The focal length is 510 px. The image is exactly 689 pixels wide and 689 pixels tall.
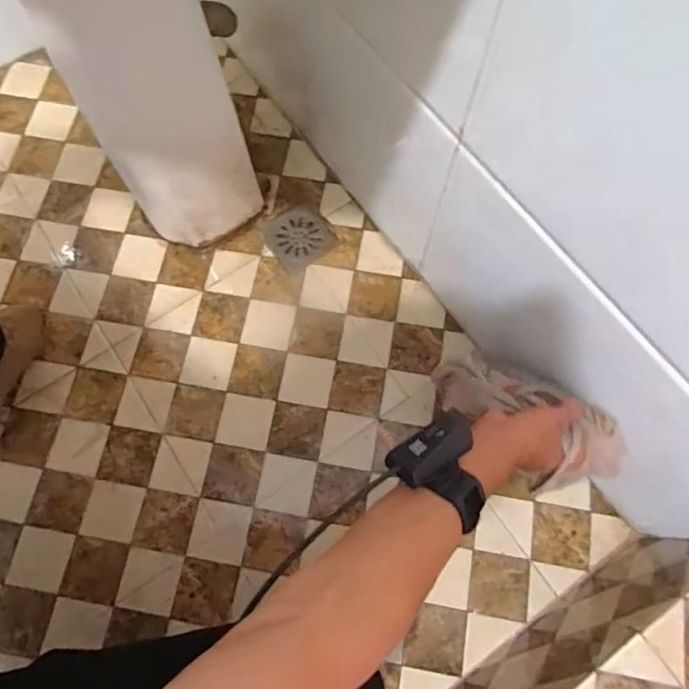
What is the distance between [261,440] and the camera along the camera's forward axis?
67.8 centimetres

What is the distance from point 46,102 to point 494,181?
2.618 feet

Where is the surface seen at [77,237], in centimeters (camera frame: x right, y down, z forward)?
(-40.6, -16.3, 77.0)

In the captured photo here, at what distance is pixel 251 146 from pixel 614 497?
2.413ft

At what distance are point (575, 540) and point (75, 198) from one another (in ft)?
2.895

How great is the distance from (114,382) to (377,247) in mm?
428

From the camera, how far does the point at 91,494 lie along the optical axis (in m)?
0.662

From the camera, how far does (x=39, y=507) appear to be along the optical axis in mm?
660

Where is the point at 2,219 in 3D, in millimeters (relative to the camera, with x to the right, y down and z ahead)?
(-533, -194, 787)

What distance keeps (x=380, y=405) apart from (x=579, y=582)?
1.070 feet

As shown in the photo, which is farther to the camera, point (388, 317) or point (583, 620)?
point (388, 317)

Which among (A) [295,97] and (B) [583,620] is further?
(A) [295,97]

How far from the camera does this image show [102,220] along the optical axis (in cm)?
78.5

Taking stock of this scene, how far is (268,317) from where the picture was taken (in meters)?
0.736

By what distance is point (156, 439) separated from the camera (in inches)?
26.92

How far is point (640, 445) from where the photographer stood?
0.597 meters

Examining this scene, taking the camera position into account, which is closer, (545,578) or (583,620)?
(583,620)

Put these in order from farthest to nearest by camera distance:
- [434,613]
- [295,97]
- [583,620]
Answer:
[295,97] → [434,613] → [583,620]

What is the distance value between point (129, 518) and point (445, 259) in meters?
0.532

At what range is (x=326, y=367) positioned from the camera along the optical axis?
771 millimetres

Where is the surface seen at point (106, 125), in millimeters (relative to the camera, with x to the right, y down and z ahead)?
(-266, -245, 564)

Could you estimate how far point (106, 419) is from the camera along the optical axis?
0.691 m

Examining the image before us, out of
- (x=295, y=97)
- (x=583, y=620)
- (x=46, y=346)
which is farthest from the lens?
(x=295, y=97)
